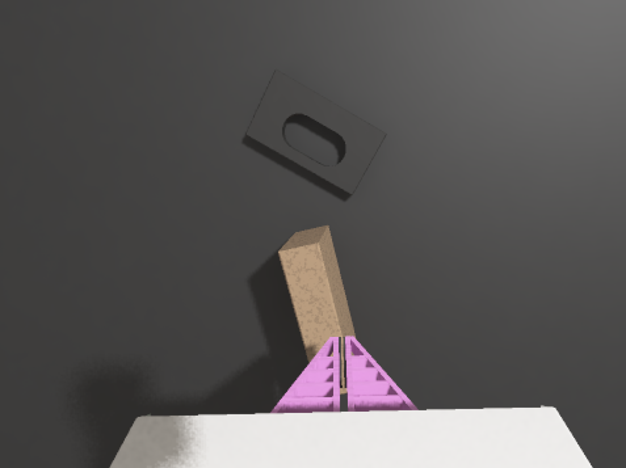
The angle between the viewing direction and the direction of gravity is 12°.
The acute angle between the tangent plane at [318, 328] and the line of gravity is 90°.
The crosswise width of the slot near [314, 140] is 0.017 metres.
